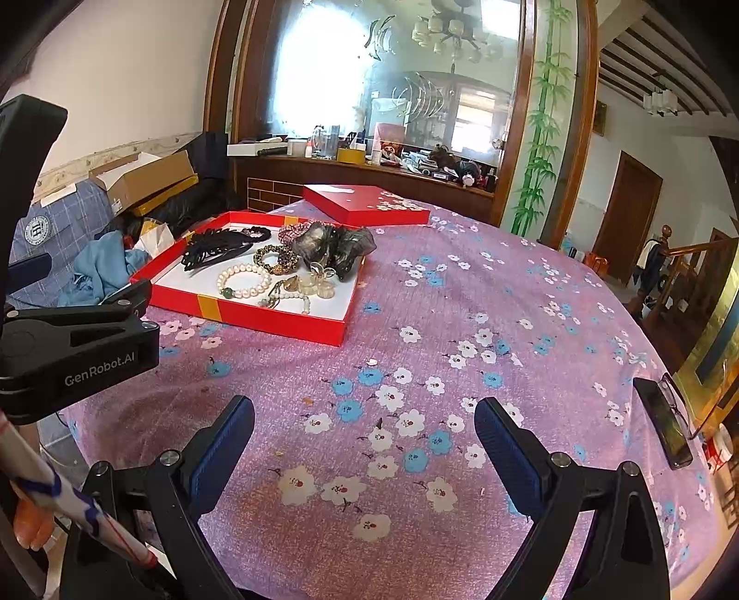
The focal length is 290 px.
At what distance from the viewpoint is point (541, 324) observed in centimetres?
35.5

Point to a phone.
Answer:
(665,425)

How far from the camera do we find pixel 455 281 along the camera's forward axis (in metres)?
0.416

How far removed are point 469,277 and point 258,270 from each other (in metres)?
0.324

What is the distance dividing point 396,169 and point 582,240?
4113 mm

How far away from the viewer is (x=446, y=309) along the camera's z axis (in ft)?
1.139

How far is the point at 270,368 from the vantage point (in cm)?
22.7

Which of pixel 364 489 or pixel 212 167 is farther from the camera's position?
pixel 212 167

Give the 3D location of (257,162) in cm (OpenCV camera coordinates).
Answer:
(-49.2, -71.7, 109.0)

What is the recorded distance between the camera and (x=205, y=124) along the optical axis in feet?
3.563

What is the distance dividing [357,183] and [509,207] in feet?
2.005

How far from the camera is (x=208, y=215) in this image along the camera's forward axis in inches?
41.25

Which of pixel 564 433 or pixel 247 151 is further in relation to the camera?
pixel 247 151

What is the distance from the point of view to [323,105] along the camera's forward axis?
1.036 meters

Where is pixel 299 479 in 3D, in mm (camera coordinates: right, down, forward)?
(-41, 100, 152)

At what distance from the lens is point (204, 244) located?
1.087ft

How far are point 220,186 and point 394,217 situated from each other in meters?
1.030

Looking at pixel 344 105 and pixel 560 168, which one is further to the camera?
pixel 344 105
